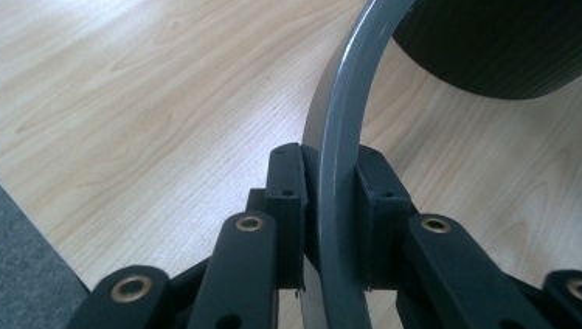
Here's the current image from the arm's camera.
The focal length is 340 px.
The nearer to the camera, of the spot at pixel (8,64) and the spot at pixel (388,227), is the spot at pixel (388,227).
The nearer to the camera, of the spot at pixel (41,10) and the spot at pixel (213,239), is the spot at pixel (213,239).
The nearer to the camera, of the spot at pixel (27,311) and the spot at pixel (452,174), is the spot at pixel (452,174).
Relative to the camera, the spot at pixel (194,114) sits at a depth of 24.7 cm.
